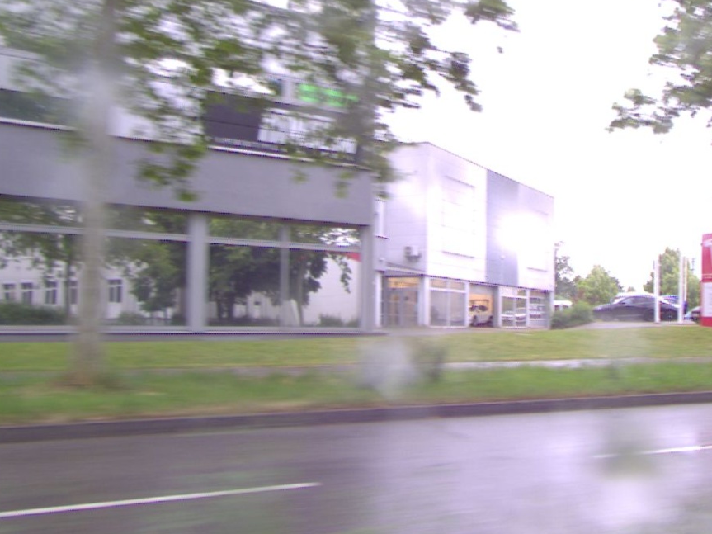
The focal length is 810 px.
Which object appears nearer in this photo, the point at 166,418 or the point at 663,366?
the point at 166,418

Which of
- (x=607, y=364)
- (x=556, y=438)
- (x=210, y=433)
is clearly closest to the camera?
(x=556, y=438)

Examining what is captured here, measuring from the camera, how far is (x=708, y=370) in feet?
44.4

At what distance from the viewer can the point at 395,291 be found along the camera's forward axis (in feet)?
159

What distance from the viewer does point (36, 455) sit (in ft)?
29.8

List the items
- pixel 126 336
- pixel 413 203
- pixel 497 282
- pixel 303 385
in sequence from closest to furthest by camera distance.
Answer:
1. pixel 303 385
2. pixel 126 336
3. pixel 413 203
4. pixel 497 282

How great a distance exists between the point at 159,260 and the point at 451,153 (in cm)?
1852

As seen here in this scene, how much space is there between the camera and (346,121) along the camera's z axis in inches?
574

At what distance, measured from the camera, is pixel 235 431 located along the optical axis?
9.35m

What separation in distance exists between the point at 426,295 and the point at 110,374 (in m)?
37.7

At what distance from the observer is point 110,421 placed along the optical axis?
920 cm

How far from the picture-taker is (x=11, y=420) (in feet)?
29.8

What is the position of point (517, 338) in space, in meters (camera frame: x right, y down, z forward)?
(4.33, 1.83, 21.26)

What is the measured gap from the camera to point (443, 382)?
451 inches

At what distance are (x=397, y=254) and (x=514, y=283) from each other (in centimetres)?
2239

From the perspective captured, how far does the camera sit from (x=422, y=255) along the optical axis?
47706mm

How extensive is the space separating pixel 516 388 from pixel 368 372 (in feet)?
6.97

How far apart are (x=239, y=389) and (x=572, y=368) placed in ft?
19.8

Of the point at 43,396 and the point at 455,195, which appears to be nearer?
the point at 43,396

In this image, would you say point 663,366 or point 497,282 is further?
point 497,282

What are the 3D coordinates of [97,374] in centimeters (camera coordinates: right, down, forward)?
(-325, 134, 1099)

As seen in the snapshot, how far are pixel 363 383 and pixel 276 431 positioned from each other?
2.42m

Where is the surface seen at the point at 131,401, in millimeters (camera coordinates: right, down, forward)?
(-2511, 1482, 9715)
